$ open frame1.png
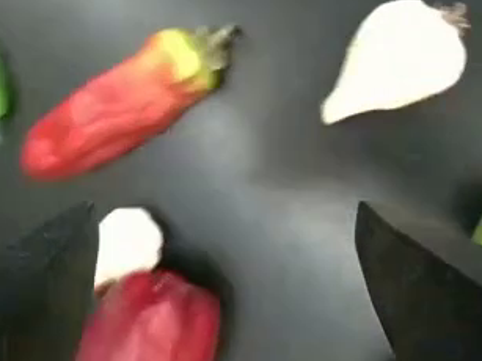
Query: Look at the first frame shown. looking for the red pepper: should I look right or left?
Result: left
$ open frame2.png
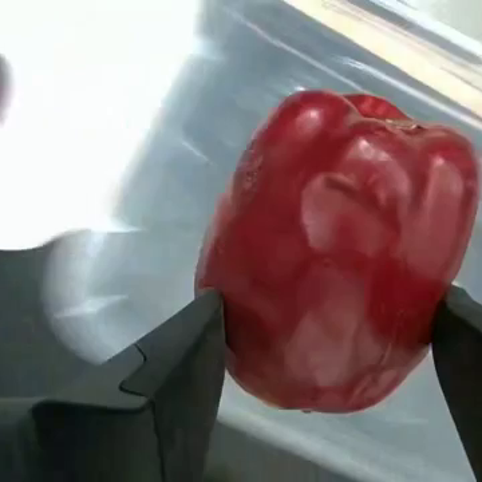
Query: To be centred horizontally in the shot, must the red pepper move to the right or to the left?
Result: left
